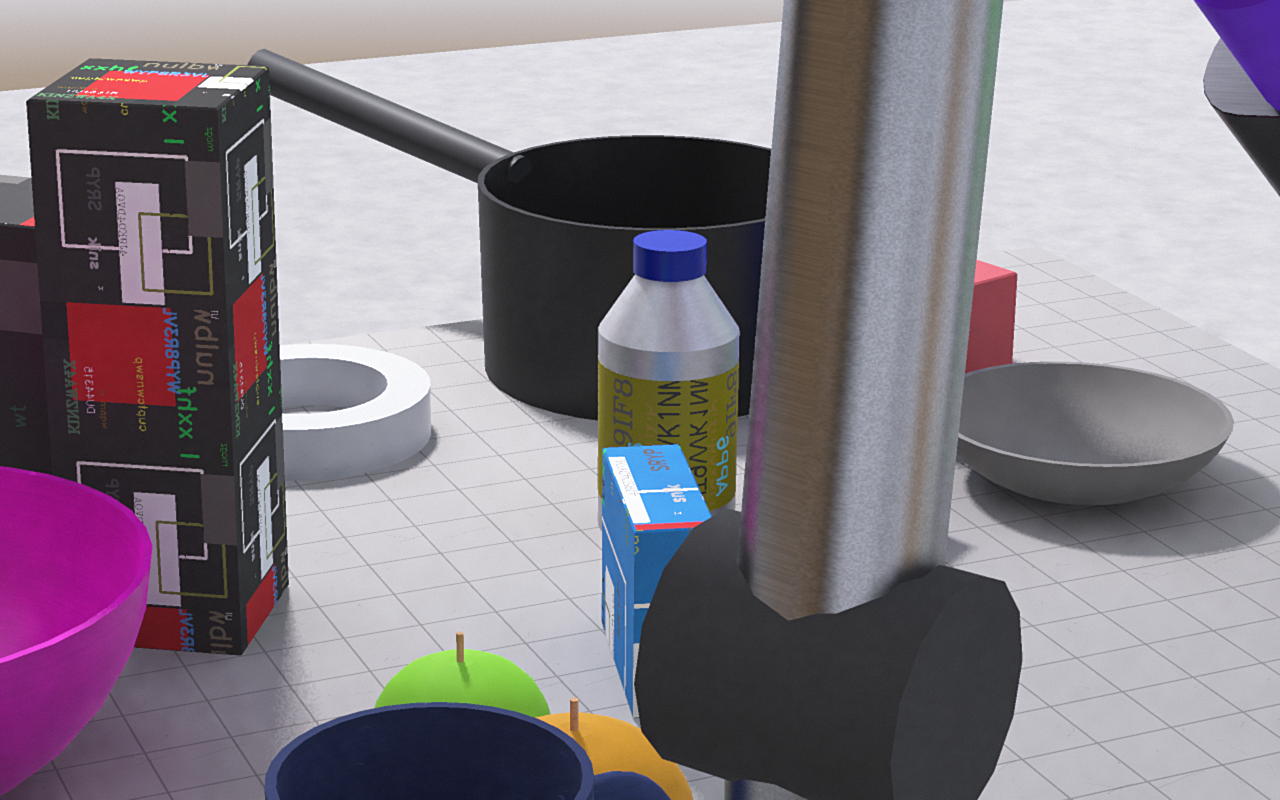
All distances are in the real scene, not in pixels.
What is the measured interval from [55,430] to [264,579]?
103mm

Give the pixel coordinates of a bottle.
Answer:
(671, 365)

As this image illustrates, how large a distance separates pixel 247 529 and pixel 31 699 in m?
0.179

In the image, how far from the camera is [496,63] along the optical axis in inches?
220.94

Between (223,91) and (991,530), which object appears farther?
(991,530)

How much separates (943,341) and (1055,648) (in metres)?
0.453

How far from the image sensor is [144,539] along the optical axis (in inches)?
37.04

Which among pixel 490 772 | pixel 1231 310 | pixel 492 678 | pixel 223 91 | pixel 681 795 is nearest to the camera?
pixel 490 772

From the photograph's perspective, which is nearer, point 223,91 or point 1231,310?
point 223,91

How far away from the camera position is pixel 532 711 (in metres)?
0.897

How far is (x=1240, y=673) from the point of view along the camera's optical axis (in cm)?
102.9

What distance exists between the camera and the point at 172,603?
1031mm

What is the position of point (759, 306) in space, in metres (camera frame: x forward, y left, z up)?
(0.631, -0.028, 0.022)

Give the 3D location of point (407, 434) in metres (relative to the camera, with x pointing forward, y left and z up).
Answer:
(1.225, 0.104, -0.015)

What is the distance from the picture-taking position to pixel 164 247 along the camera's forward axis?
3.222 feet

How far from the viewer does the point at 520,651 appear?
104.1 centimetres

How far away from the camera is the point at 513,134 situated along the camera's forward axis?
5.075 m

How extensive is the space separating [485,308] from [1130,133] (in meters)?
3.961
